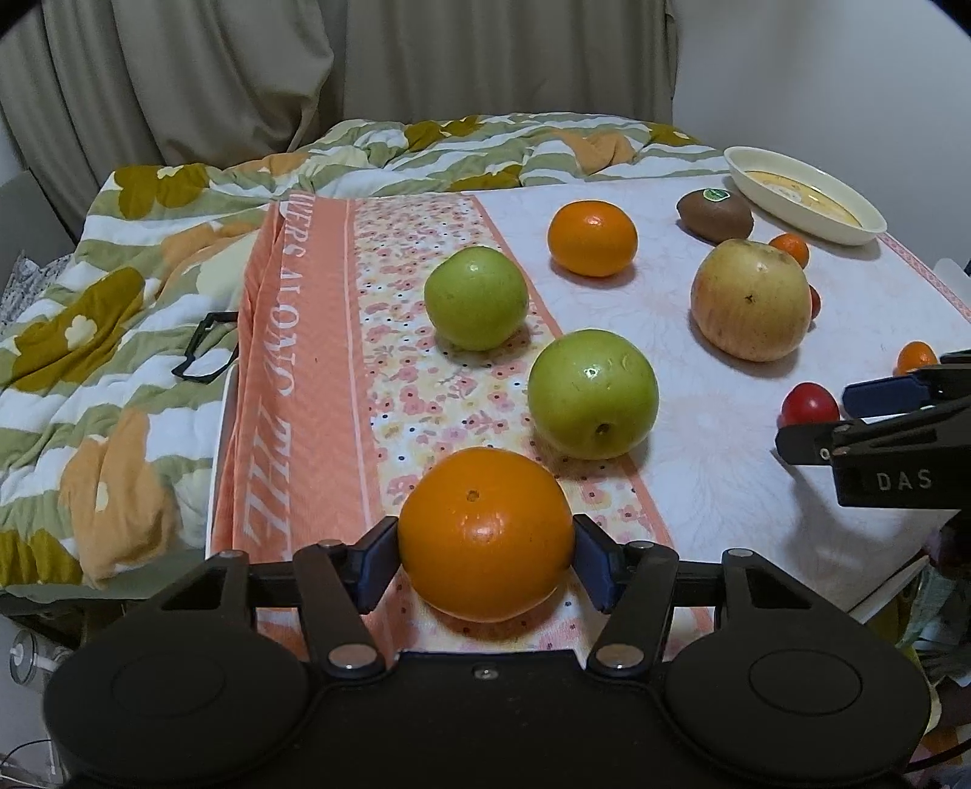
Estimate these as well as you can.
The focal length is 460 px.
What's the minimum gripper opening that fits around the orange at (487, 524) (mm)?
53 mm.
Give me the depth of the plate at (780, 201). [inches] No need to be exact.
12 in.
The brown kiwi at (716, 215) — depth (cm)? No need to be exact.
28 cm.
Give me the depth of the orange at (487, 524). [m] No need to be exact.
0.12 m.
